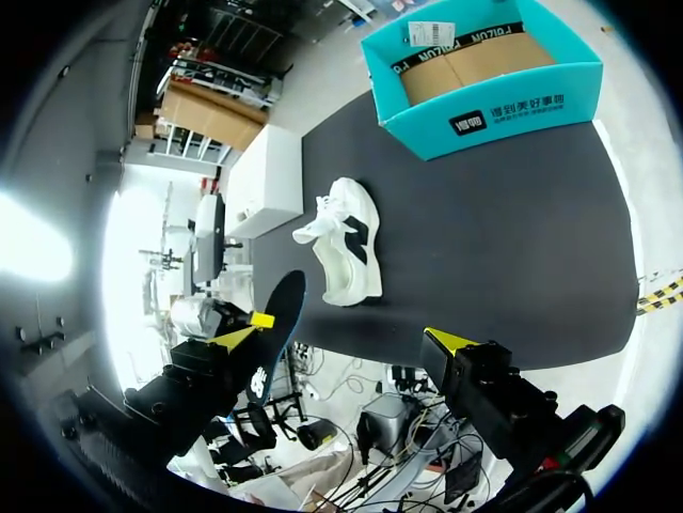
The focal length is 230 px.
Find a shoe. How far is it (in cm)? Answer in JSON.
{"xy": [345, 227], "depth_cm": 45.1}
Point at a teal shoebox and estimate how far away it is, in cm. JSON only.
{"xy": [451, 93], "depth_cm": 21.9}
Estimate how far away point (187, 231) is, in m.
3.248
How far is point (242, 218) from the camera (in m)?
0.818
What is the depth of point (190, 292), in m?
2.522
